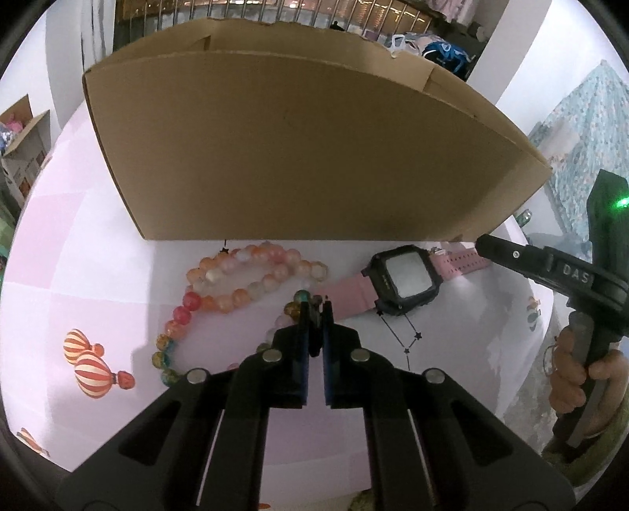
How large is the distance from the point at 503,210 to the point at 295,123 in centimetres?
18.2

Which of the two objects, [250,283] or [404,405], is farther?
[250,283]

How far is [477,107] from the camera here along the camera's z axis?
18.2 centimetres

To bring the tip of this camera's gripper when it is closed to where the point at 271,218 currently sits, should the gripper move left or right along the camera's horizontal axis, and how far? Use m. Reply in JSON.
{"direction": "left", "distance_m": 0.025}

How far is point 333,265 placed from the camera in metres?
0.15

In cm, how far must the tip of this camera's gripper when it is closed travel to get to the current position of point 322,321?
2.3

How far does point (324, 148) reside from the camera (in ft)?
0.32

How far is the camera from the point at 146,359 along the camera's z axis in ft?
0.31

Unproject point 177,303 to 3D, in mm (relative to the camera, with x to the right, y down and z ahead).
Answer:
(-80, 30, 119)

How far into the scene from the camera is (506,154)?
10.2 centimetres

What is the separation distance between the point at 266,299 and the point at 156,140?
101 millimetres

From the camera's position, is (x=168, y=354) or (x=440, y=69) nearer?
(x=168, y=354)

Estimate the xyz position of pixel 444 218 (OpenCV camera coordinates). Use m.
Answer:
(0.093, -0.023, 0.157)

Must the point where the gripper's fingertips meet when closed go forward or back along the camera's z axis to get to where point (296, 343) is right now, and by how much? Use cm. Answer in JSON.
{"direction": "back", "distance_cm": 4.5}

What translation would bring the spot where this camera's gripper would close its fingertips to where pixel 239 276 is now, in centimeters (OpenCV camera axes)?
(-4.3, -2.0, 0.0)

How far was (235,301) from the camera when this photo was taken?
0.411 feet

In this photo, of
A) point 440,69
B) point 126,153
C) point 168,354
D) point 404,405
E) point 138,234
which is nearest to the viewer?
point 404,405

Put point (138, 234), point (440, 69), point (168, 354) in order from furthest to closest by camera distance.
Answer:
1. point (440, 69)
2. point (138, 234)
3. point (168, 354)

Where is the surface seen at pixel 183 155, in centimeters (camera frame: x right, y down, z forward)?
(-5.7, -4.1, 8.6)

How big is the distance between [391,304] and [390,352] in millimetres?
31

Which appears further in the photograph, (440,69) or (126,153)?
(440,69)

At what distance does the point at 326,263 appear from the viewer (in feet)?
0.50

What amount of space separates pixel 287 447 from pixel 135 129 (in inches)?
6.40

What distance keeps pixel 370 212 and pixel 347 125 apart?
6.4cm

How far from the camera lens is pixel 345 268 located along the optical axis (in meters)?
0.15

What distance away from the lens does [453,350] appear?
0.460 feet

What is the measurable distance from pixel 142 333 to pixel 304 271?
0.10 meters
